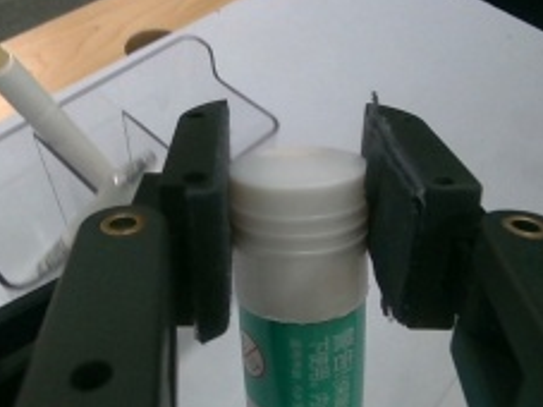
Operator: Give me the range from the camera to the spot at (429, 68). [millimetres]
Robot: 405 millimetres.
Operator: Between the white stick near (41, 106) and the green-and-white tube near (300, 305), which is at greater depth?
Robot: The white stick.
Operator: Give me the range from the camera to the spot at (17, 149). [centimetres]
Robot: 19.7 centimetres.
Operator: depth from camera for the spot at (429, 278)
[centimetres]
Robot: 8.7 centimetres.
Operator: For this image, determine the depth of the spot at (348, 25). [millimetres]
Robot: 428 millimetres.
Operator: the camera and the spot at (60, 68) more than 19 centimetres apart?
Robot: Yes.
